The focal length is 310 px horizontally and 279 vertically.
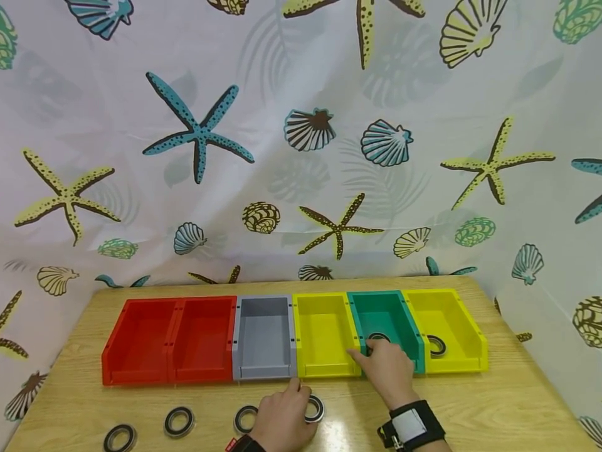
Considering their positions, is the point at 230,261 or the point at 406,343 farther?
the point at 230,261

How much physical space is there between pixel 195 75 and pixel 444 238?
663 millimetres

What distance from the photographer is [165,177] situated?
59.6 cm

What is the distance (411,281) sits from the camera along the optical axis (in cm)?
85.5

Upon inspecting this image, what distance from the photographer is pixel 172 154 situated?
0.562m

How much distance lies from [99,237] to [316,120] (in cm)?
52.3

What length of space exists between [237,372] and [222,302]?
0.521ft

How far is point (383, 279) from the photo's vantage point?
0.849m

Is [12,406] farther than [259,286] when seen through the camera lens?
No

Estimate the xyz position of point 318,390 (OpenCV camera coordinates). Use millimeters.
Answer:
(33, 351, 611)

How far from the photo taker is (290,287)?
2.667 feet

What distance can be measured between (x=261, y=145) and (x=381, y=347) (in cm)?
44.4

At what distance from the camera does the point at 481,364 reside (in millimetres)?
626

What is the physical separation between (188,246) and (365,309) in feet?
1.397

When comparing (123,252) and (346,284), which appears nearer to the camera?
(123,252)

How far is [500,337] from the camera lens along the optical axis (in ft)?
2.378

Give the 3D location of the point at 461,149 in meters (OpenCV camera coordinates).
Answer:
(0.301, -0.159, 0.611)

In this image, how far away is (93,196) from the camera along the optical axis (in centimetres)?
60.1

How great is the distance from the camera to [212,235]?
2.310 ft

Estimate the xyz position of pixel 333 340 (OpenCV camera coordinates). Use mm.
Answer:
(71, 279, 697)

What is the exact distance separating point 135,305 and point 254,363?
286 millimetres
